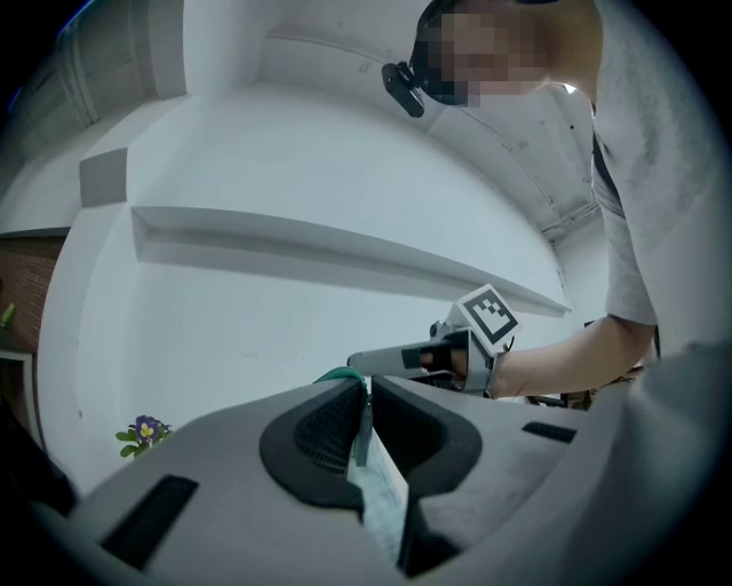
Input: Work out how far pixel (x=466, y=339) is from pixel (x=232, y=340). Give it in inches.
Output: 25.7
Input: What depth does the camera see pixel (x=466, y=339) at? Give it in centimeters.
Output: 15.0
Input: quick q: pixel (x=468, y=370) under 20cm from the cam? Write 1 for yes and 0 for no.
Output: 1
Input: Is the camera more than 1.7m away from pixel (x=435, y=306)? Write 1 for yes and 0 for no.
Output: 0
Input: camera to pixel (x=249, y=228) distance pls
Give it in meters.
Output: 0.551
